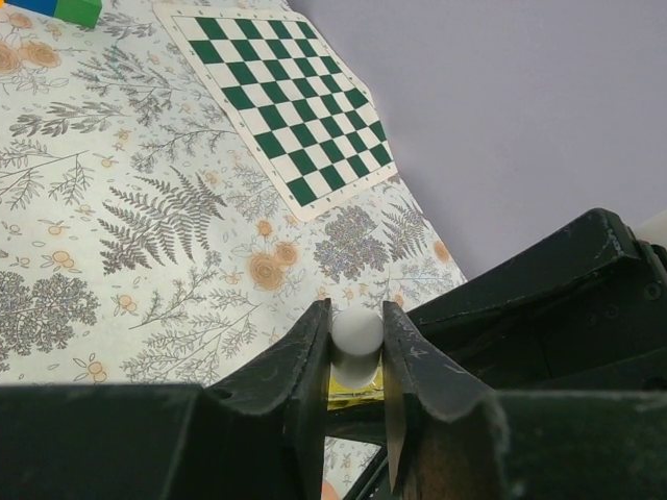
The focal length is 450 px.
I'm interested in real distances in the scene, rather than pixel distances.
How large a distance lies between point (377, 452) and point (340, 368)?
0.409m

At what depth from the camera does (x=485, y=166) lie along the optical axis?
0.736m

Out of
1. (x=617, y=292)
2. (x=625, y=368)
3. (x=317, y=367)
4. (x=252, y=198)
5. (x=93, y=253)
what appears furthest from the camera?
(x=252, y=198)

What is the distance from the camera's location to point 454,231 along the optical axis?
2.596ft

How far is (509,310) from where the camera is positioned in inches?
6.20

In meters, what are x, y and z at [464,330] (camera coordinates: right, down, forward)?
(0.049, 0.031, 0.166)

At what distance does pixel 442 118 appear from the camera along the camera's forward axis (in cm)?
75.2

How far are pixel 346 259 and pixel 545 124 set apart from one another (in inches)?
14.75

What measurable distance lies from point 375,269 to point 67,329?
381 millimetres

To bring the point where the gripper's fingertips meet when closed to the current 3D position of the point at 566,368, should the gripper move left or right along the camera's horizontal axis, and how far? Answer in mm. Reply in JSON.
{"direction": "right", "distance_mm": 76}

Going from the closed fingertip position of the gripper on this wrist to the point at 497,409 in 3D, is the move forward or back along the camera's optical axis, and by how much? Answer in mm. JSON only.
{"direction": "back", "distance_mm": 117}

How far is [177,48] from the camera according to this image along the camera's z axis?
1.873 feet

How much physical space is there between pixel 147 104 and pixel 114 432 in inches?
21.01

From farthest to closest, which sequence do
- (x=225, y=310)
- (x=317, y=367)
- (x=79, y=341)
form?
(x=225, y=310) > (x=79, y=341) > (x=317, y=367)

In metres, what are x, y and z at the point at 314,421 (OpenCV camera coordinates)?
(-0.003, 0.029, 0.077)

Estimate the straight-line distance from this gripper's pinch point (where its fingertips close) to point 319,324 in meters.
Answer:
0.034

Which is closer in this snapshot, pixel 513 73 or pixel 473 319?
pixel 473 319

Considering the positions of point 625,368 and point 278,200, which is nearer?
point 625,368

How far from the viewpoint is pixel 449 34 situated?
702 millimetres

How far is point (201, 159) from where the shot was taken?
51.7cm

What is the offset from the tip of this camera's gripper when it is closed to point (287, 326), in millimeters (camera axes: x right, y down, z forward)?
(-57, 63, 340)

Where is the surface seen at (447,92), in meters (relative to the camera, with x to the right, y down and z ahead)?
(0.190, -0.261, 0.733)

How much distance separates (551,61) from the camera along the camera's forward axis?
632 mm

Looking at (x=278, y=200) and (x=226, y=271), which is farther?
(x=278, y=200)

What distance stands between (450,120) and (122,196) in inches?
20.84

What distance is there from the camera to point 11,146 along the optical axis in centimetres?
39.3
